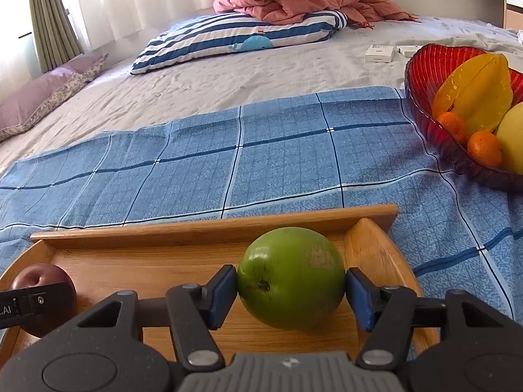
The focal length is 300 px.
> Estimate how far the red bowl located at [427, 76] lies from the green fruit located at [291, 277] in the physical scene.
around 30.0 cm
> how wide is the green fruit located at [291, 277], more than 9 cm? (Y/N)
N
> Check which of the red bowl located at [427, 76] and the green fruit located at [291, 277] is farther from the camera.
the red bowl
